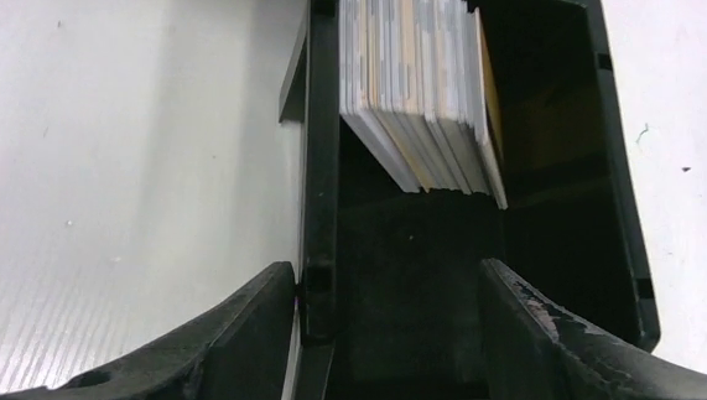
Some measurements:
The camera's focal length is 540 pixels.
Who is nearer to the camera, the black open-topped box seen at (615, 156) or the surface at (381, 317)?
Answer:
the black open-topped box seen at (615, 156)
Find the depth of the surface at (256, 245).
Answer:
0.224m
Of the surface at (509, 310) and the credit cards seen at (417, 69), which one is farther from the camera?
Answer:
the credit cards seen at (417, 69)
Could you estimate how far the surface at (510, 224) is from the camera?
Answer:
0.247m
